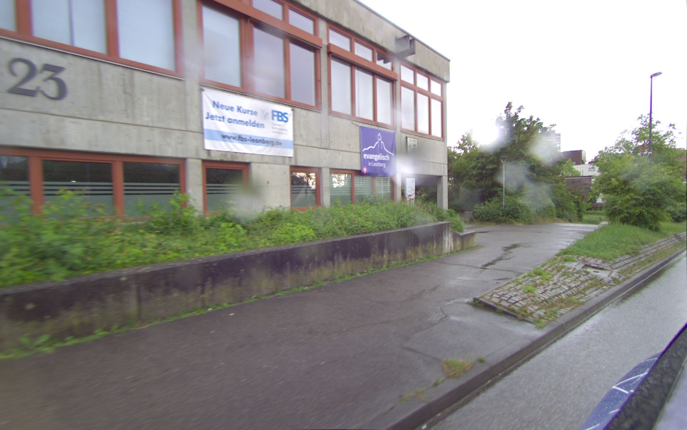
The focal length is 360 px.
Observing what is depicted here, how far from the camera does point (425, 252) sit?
9020 mm

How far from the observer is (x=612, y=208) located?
17.8m

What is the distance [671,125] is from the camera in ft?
168

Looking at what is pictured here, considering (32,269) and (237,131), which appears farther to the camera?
(237,131)

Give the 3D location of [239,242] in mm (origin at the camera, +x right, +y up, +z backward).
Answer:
(-1537, -471, -5513)

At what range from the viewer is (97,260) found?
402 centimetres

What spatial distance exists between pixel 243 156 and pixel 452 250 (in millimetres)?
6256

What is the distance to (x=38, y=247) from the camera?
3.76 m

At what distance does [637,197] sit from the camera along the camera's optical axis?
55.2 feet

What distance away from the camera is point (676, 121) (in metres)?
50.7

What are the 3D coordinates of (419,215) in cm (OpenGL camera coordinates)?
(207, -13, -917)

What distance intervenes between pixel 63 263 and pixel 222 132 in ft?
14.1

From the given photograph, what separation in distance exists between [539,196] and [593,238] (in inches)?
715

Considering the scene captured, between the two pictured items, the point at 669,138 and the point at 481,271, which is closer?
the point at 481,271

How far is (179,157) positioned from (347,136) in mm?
5089

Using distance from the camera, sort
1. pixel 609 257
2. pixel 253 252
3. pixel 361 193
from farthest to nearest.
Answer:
pixel 361 193 → pixel 609 257 → pixel 253 252

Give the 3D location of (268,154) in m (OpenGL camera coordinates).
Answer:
(-1.68, 1.28, -8.42)

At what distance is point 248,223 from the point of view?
21.2 feet

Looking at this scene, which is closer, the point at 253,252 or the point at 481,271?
the point at 253,252

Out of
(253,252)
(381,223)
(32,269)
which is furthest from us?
(381,223)

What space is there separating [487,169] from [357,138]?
1942cm

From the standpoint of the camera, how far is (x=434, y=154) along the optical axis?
14744 mm

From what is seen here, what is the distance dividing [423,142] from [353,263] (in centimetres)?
850
